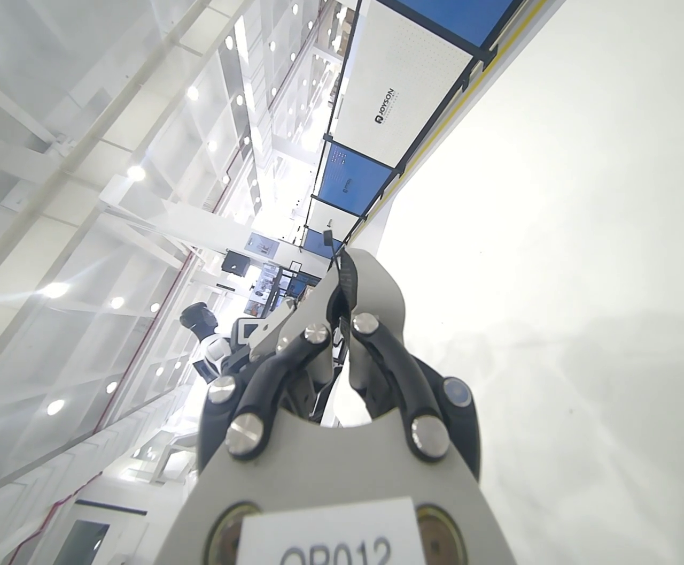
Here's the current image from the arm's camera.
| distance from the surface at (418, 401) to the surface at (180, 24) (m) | 5.1 |
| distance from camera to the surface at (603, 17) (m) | 0.2 |
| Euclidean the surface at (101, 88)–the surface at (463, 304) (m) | 4.6 |
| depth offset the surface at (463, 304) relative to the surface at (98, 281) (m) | -3.0 |
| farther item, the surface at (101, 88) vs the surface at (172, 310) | surface at (172, 310) |
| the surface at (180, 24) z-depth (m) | 3.2 |
